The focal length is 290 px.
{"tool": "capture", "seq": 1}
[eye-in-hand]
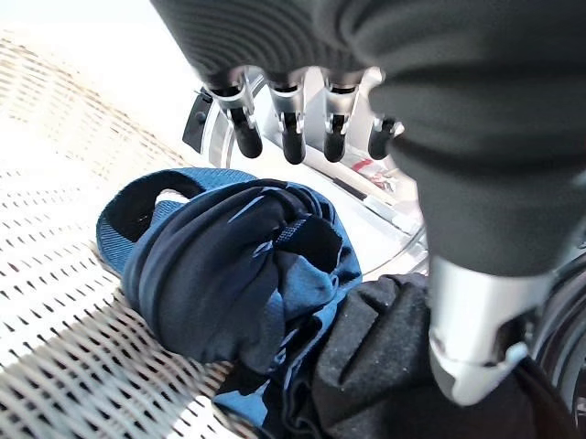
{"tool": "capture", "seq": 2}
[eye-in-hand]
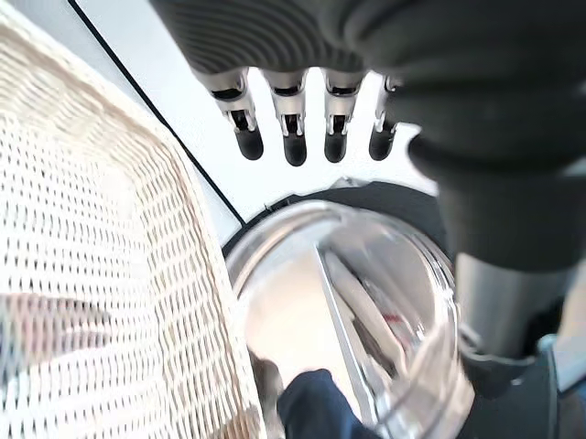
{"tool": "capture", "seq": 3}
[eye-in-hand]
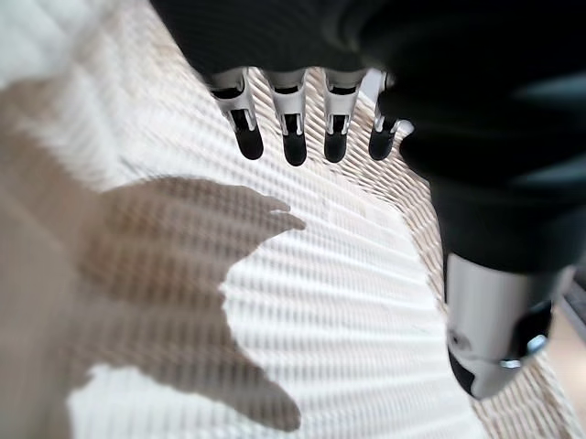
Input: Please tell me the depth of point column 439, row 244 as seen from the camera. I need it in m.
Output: Roughly 0.308 m.
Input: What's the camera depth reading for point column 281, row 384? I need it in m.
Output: Roughly 0.137 m.
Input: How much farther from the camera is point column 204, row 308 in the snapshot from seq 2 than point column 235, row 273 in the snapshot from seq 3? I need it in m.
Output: 0.113 m.
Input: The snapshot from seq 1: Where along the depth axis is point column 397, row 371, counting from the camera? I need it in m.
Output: Roughly 0.112 m.
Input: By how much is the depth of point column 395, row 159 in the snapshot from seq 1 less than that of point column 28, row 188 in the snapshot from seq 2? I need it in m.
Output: 0.136 m.
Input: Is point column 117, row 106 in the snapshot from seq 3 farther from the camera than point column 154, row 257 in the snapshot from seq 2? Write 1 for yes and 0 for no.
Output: 0
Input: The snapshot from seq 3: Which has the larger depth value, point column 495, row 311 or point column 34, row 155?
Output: Point column 34, row 155.
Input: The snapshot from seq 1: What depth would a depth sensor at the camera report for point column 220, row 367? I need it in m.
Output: Roughly 0.159 m.
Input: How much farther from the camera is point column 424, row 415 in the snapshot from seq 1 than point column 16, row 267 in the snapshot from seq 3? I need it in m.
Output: 0.021 m.
